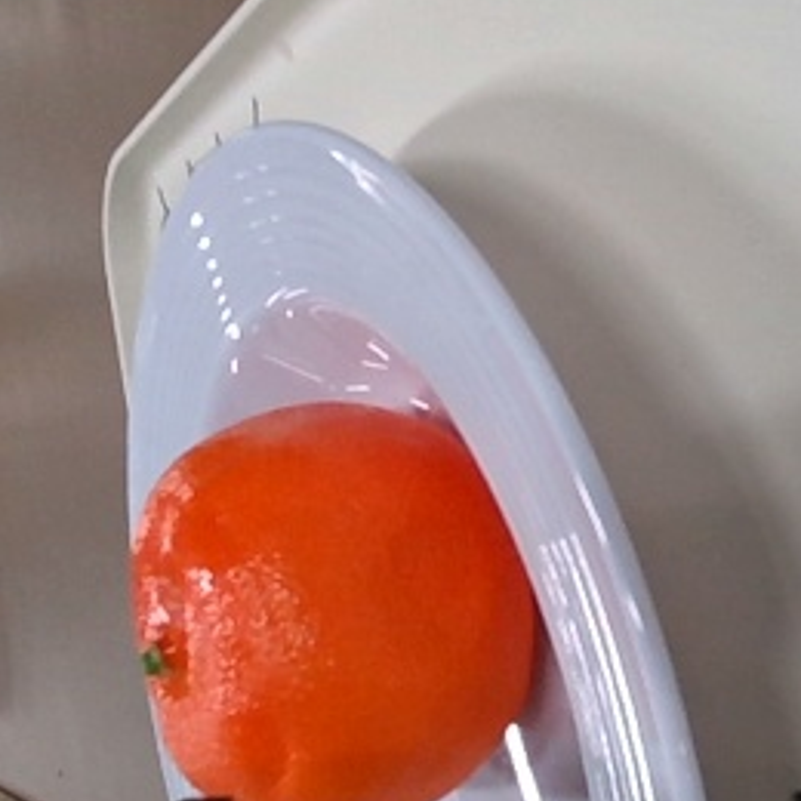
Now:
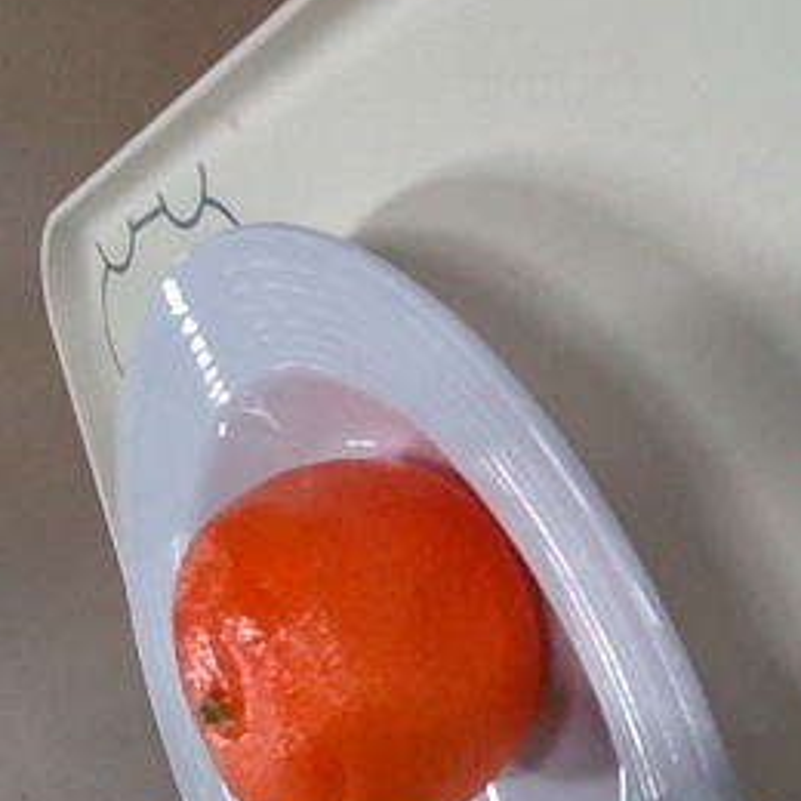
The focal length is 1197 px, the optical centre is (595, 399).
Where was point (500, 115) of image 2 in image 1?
[545, 25]
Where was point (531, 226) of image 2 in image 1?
[567, 151]
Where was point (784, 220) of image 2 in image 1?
out of view
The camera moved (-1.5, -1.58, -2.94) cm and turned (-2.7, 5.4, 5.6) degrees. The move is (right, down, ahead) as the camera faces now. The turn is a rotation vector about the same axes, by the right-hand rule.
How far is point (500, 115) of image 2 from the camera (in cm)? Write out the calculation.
Same point in image 1: (545, 25)
Lens distortion: small
With the camera's turn undone = (545, 25) rotated by (2.7, -5.4, -5.6) degrees = (389, -29)
Shift in y = -29 - 115 = -144 px
Pixels from centre = -29 - 399 = -428 px
Depth = (focal length * move down - pixels from centre * move ahead) / shift = (1197 * (-1.58) - (-428) * (-2.94)) / (-144) = (-1891.26 - 1258.32) / (-144) = -3149.58 / (-144) = 21.9 cm
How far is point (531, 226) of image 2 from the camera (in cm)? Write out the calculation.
Same point in image 1: (567, 151)
Lens distortion: small
With the camera's turn undone = (567, 151) rotated by (2.7, -5.4, -5.6) degrees = (425, 99)
Shift in y = 99 - 226 = -127 px
Pixels from centre = 99 - 399 = -300 px
Depth = (focal length * move down - pixels from centre * move ahead) / shift = (1197 * (-1.58) - (-300) * (-2.94)) / (-127) = (-1891.26 - 882) / (-127) = -2773.26 / (-127) = 21.8 cm
